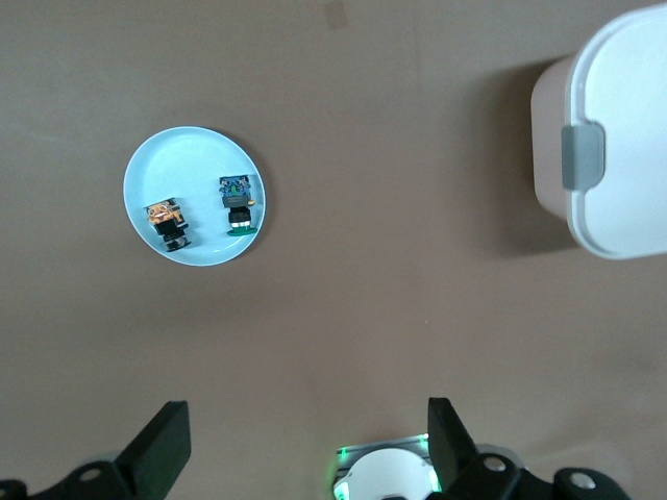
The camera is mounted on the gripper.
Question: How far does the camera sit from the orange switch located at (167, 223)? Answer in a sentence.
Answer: That's 531 millimetres.

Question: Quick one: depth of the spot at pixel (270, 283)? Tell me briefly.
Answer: Depth: 585 millimetres.

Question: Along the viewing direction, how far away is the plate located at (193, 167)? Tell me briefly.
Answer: Maybe 532 millimetres.

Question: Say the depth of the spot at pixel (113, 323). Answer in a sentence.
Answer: The spot at pixel (113, 323) sits about 598 millimetres away.

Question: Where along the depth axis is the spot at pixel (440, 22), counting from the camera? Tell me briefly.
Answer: Looks like 487 millimetres.

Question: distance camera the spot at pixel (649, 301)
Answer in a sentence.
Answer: It's roughly 607 millimetres from the lens.

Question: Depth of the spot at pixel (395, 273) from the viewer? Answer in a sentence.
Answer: That's 584 millimetres.

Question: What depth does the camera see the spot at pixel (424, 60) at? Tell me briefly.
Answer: Looks like 500 millimetres.

